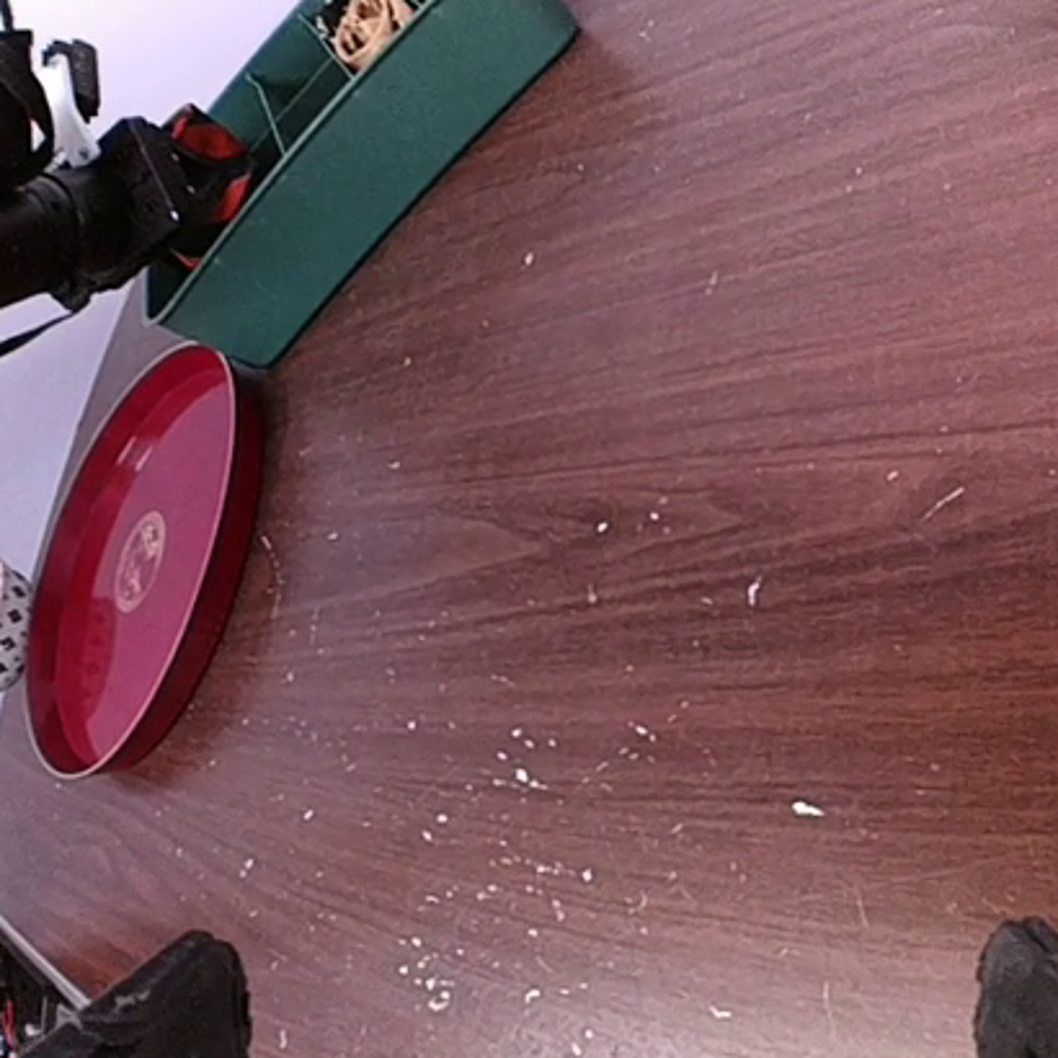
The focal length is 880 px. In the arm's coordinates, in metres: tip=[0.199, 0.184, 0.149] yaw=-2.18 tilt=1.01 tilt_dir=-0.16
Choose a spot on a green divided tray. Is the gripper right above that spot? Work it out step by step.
Green divided tray: pixel (347, 143)
Where the gripper would land: (930, 934)
Offset right in the image ≈ -0.212 m
Offset up in the image ≈ 0.377 m
Image right, in the arm's axes = (cos(yaw), sin(yaw)) = (cos(-2.18), sin(-2.18)) = (-0.572, -0.820)
Image up, in the arm's axes = (-sin(yaw), cos(yaw)) = (0.820, -0.572)
Move = offset right * image right + offset up * image up = -0.212 * (-0.572, -0.820) + 0.377 * (0.820, -0.572) = (0.430, -0.042) m
Goal = tip + move = (0.199, 0.184) + (0.430, -0.042) = (0.629, 0.142) m
Length of the move = sqrt(0.430^2 + (-0.042)^2) = 0.432 m
Lined up (within 0.02 m)? 0.432 >= 0.02, so no
